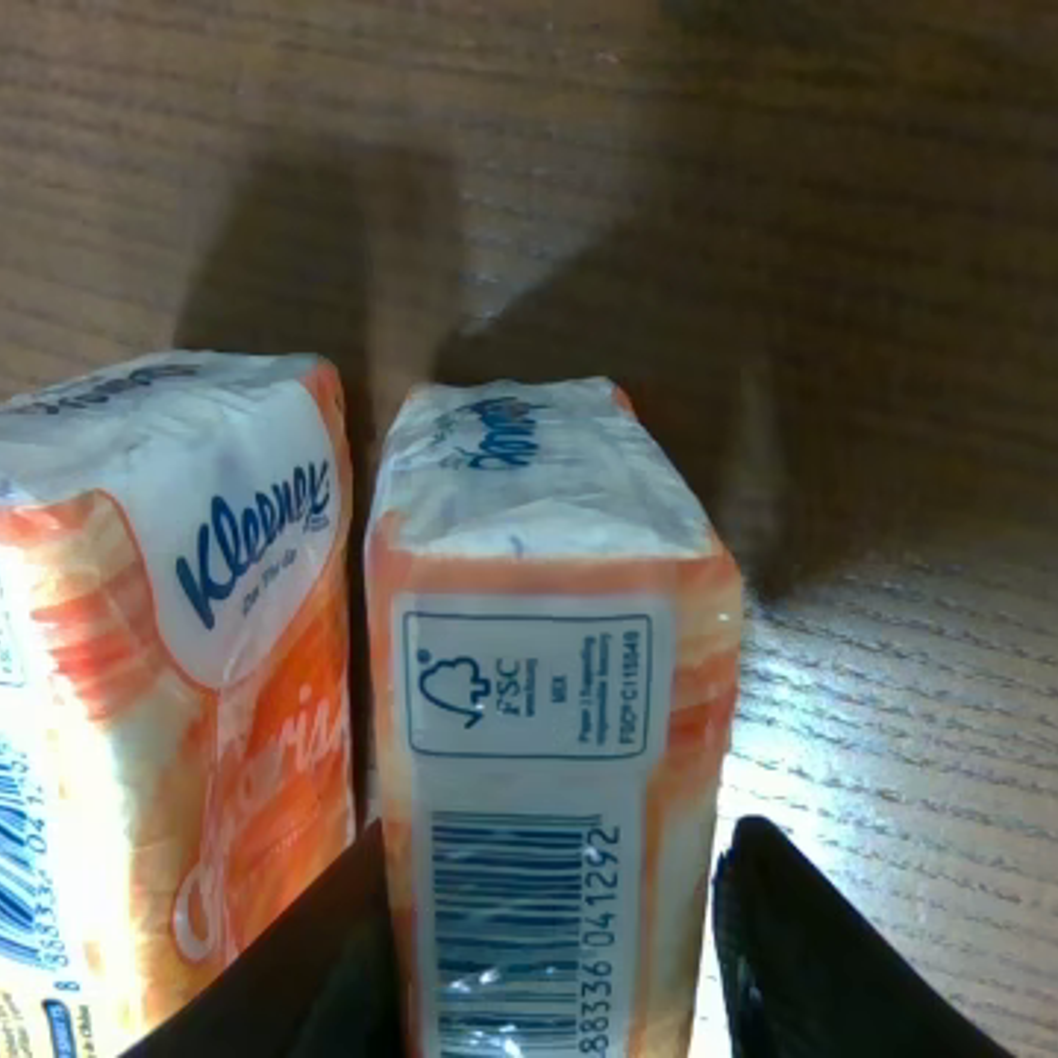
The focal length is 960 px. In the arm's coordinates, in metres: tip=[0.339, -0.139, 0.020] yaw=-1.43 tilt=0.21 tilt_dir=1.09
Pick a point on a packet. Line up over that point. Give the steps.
Packet: pixel (92, 539)
Where the gripper would land: (550, 868)
Gap right in the image ≈ -0.030 m
Gap up in the image ≈ 0.040 m
Image right, in the arm's axes = (cos(yaw), sin(yaw)) = (cos(-1.43), sin(-1.43)) = (0.140, -0.990)
Image up, in the arm's axes = (-sin(yaw), cos(yaw)) = (0.990, 0.140)
Move = gap right × image right + gap up × image up = -0.030 × (0.140, -0.990) + 0.040 × (0.990, 0.140) = (0.035, 0.035) m
New position = tip + move = (0.339, -0.139) + (0.035, 0.035) = (0.374, -0.104) m
Distance to move = √(0.035² + 0.035²) = 0.049 m
Lined up before the move (within 0.02 m)? 0.049 ≥ 0.02, so no
